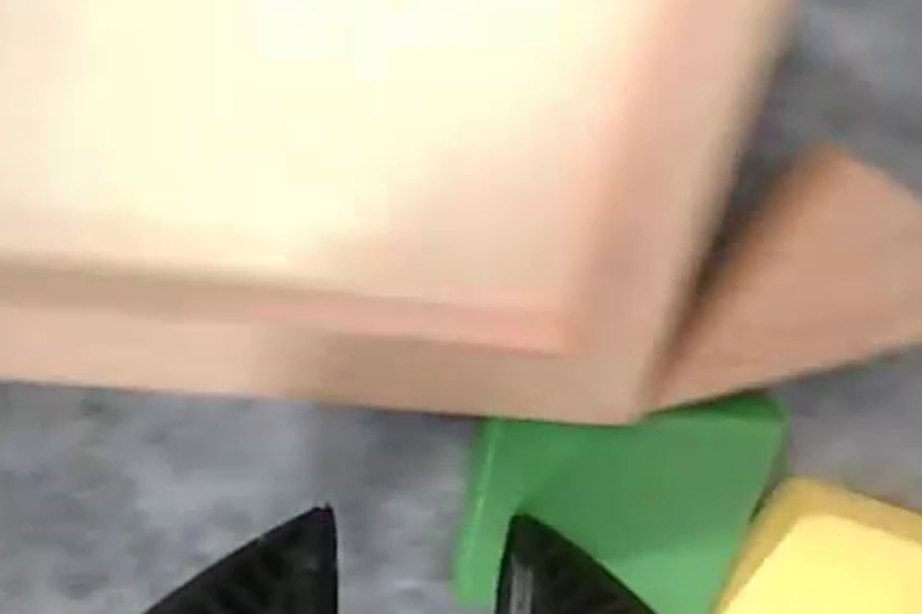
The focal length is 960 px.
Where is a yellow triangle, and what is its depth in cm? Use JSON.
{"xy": [899, 612], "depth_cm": 13.1}
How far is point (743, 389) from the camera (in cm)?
11.8
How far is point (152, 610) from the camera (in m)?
0.102
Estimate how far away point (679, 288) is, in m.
0.104
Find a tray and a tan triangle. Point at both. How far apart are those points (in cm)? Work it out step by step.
Tray: pixel (242, 156), depth ~ 9.8 cm
Tan triangle: pixel (835, 269), depth ~ 9.9 cm
Difference across the image ~ 6.2 cm
Depth difference = 9.9 - 9.8 = 0.1 cm
Straight-line distance = sqrt(difference across the image**2 + depth difference**2) = sqrt(6.2**2 + 0.1**2) = 6.2 cm
